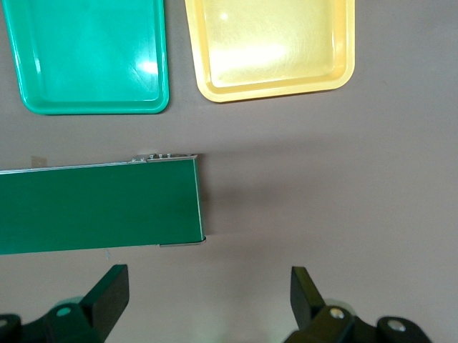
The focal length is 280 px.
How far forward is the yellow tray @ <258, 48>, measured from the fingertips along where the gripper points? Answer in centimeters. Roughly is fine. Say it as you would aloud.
thirty-four centimetres
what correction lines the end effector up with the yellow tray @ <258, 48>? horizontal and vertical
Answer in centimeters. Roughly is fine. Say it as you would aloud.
six centimetres to the right; twenty-four centimetres up
